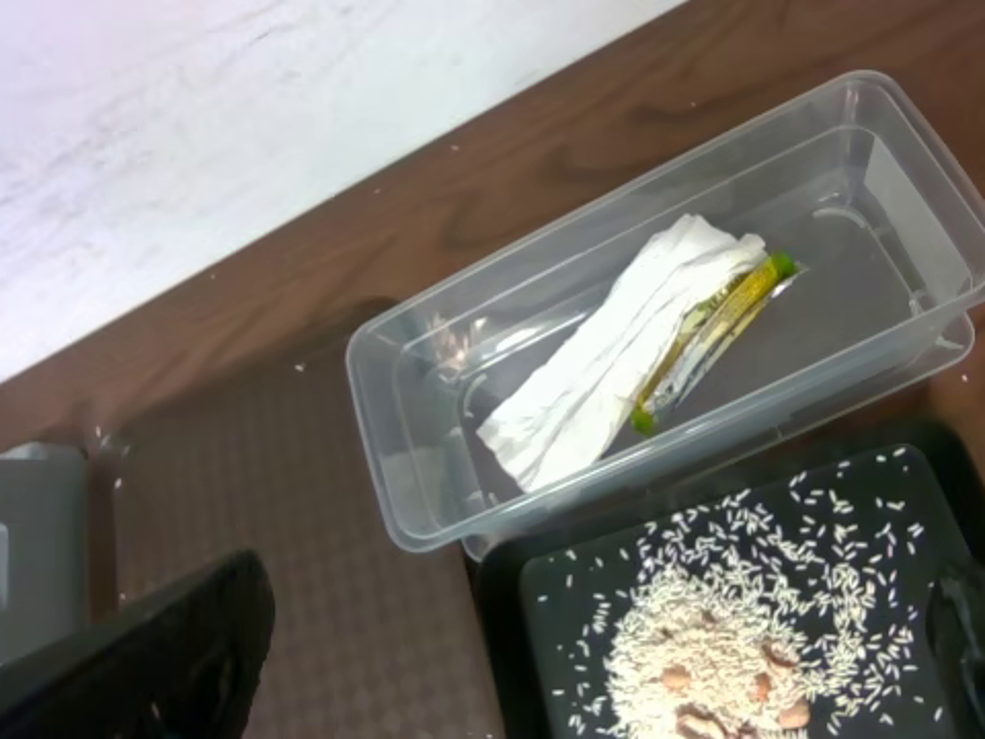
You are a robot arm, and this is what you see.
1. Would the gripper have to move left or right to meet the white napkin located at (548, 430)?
My answer: left.
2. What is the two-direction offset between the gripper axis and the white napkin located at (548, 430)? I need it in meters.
You'd move 0.028 m to the left and 0.134 m down.
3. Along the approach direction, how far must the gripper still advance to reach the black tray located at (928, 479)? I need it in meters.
Looks like 0.230 m.
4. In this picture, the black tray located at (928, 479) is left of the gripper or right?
Right, no doubt.
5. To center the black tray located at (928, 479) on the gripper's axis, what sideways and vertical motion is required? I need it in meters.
The alignment correction needed for the black tray located at (928, 479) in the gripper frame is 0.180 m to the right and 0.133 m down.
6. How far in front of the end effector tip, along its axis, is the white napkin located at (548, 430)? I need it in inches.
Roughly 11.2 in ahead of the tips.
